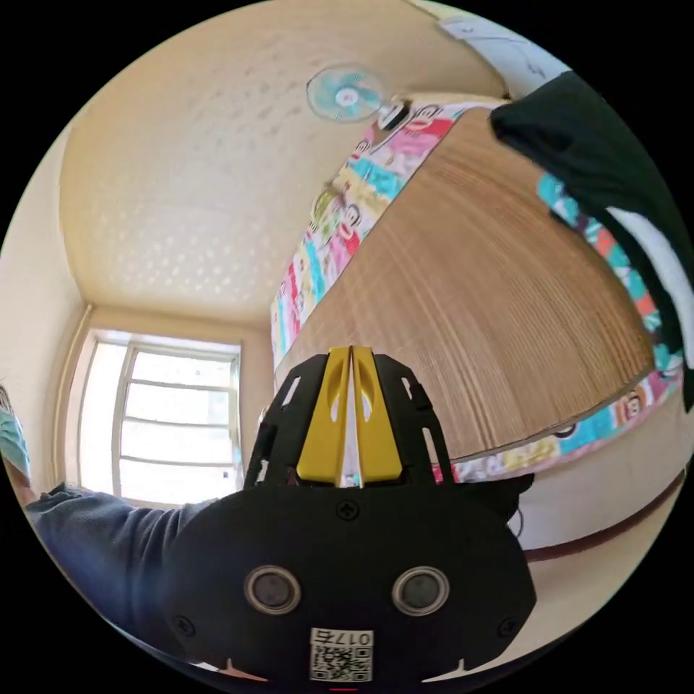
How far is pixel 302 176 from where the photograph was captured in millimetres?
818

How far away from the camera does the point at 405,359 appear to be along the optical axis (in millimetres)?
442

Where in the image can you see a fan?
(345, 93)

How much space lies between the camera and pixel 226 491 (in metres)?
1.389

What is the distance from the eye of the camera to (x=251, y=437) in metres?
1.616

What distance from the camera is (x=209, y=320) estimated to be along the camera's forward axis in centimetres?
177.5

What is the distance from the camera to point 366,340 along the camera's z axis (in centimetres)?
56.8

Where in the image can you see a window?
(173, 426)
